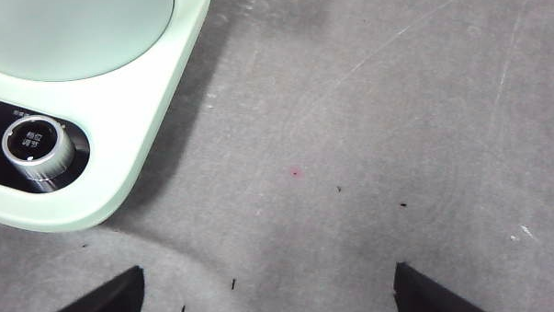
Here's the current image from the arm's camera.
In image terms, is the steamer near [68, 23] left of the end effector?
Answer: yes
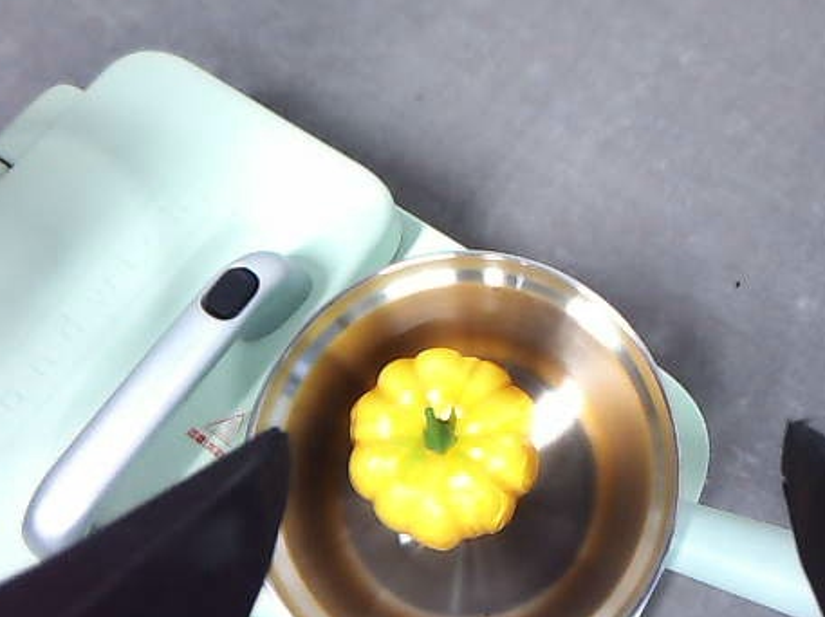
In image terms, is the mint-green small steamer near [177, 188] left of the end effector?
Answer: yes
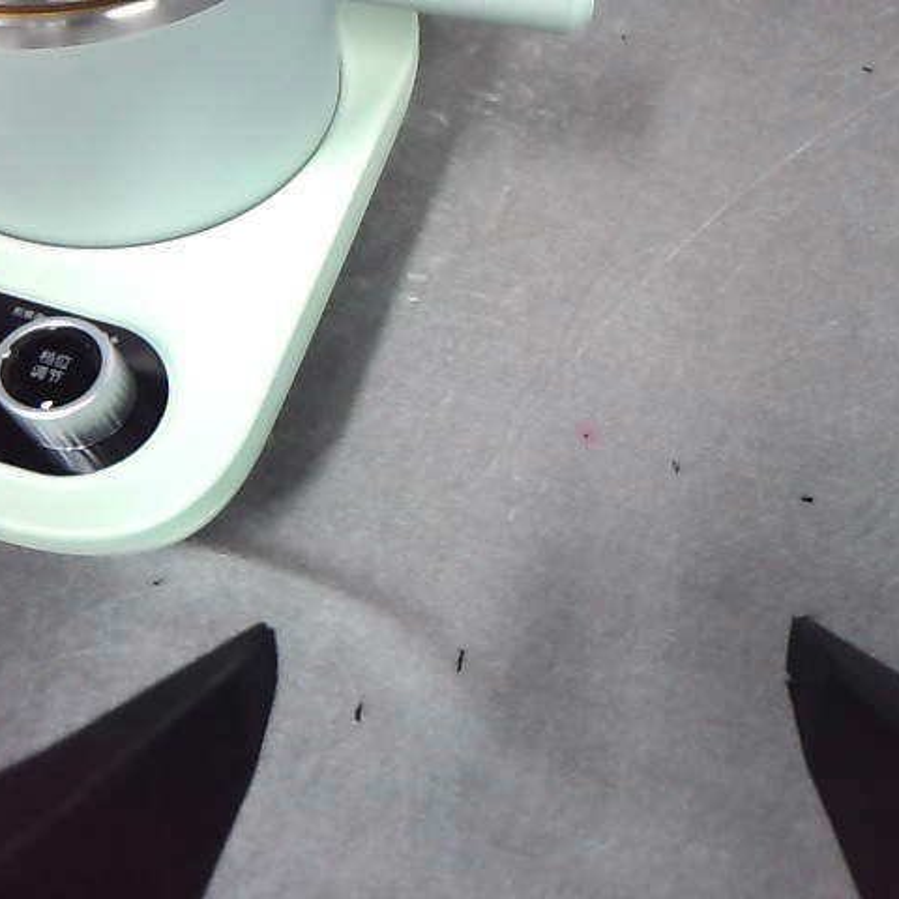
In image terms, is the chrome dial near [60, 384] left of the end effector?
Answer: yes
